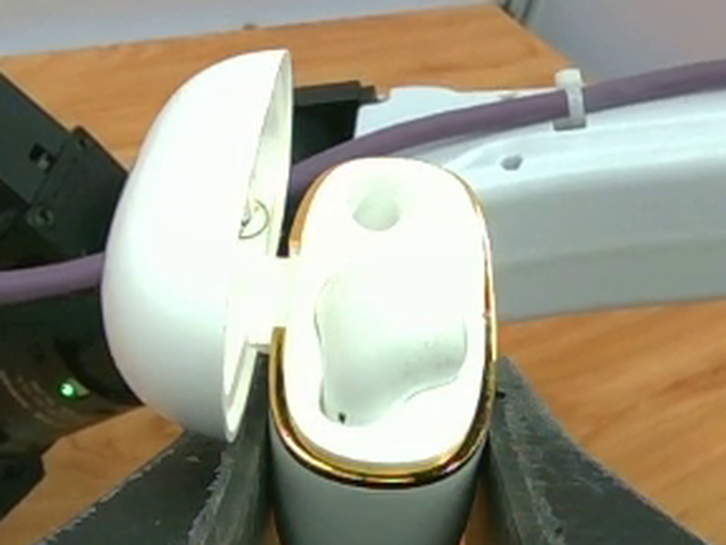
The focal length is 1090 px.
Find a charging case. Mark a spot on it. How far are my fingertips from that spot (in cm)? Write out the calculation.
Where the fingertips would meet: pixel (381, 374), depth ≈ 14.9 cm
Charging case: pixel (368, 310), depth ≈ 10.5 cm
Ahead = object depth - fingertip depth = 10.5 - 14.9 = -4.4 cm
Right of the fingertips ≈ -0.1 cm
Down from the fingertips ≈ -1.1 cm
Distance = √(ahead² + right² + down²) = √((-4.4)² + (-0.1)² + (-1.1)²) = 4.5 cm
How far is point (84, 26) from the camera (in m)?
0.81
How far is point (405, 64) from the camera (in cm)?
91.8
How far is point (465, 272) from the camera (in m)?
0.12
